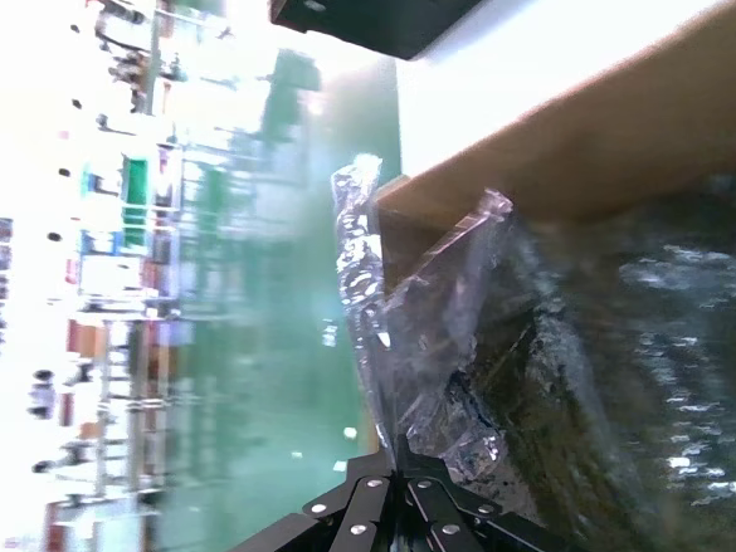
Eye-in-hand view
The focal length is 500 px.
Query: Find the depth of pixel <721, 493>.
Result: 23.8 centimetres.
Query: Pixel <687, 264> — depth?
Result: 25.2 centimetres.
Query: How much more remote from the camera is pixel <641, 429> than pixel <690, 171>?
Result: 3.9 centimetres.
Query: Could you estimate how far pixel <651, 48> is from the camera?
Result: 14.3 centimetres.
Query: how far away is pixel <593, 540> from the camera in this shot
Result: 29.9 centimetres.
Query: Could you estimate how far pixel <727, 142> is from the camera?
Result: 20.4 centimetres.
